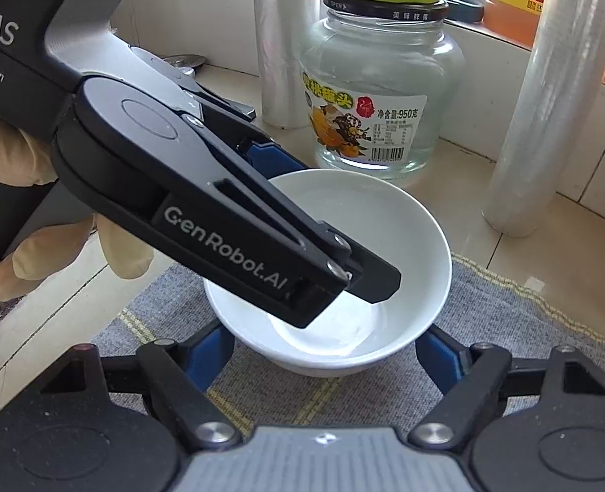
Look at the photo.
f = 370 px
Depth-wise, point (x=604, y=270) exceeds the bowl seen at (x=389, y=236) by 0.03 m.
Depth-wise, point (x=298, y=111) exceeds point (x=273, y=305) by 0.22 m.
Depth-wise, point (x=441, y=202) exceeds point (x=394, y=49) by 0.06 m.
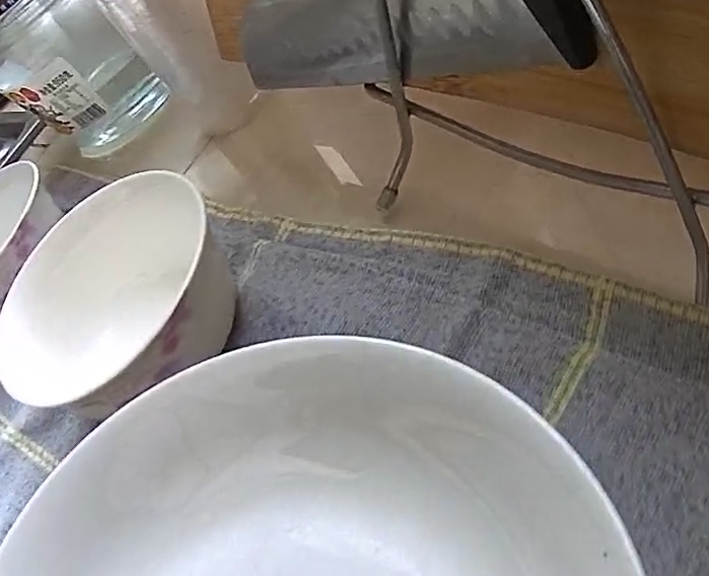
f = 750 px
Depth-wise, point (x=336, y=222) exceeds point (x=190, y=495) by 0.15 m.
Depth-wise, point (x=284, y=120) exceeds the plate seen at (x=330, y=548) by 0.24 m.
Depth-wise, point (x=137, y=238) exceeds point (x=640, y=3) by 0.14 m.
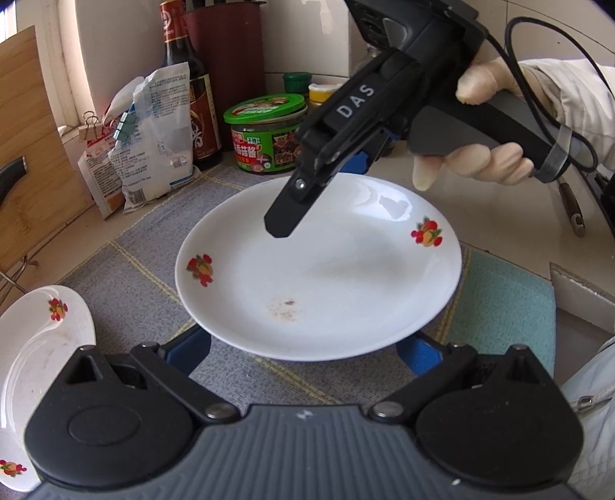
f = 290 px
Depth-wise, the grey mat seen at (x=161, y=246) exceeds the teal cloth seen at (x=504, y=307) by 0.07 m.
Depth-wise, point (x=493, y=232) exceeds point (x=368, y=302) by 0.10 m.
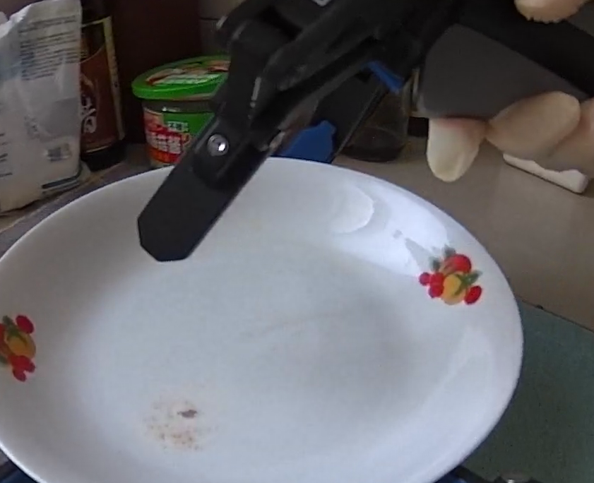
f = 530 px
Depth-wise, point (x=541, y=348) exceeds point (x=97, y=464) by 0.14 m.
